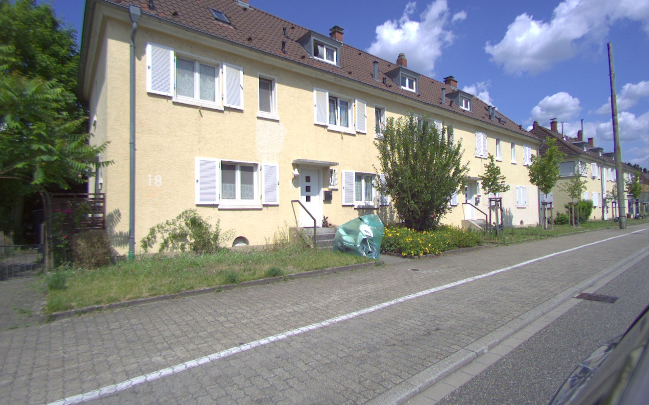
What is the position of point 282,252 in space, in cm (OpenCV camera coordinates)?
(-103, 141, 907)

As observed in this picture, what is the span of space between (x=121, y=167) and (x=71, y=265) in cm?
252

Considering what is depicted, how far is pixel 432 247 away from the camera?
32.3 feet

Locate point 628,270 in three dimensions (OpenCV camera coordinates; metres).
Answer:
(6.92, 1.56, 7.53)

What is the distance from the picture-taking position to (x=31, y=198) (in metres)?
16.7

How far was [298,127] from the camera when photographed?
39.3 feet

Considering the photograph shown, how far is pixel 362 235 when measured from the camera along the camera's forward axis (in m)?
9.32

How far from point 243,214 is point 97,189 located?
163 inches

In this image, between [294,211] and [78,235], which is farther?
[294,211]

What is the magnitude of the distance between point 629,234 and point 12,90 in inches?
936

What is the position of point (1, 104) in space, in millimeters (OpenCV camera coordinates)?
(-5762, -1647, 6062)

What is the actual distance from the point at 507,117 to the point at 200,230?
24776 millimetres

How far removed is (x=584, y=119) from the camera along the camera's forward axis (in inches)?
1586

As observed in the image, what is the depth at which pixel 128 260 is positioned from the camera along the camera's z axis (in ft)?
24.6

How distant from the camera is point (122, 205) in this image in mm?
8551

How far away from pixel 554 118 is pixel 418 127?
115ft

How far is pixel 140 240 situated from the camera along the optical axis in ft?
28.8

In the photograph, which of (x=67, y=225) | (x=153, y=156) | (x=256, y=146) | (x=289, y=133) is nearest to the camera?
(x=67, y=225)

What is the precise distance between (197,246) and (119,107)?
4.07 m

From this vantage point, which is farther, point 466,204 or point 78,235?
point 466,204

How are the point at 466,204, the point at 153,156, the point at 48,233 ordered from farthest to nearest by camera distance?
the point at 466,204 > the point at 153,156 > the point at 48,233

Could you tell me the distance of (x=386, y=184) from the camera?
1189cm

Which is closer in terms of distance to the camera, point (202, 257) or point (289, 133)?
point (202, 257)
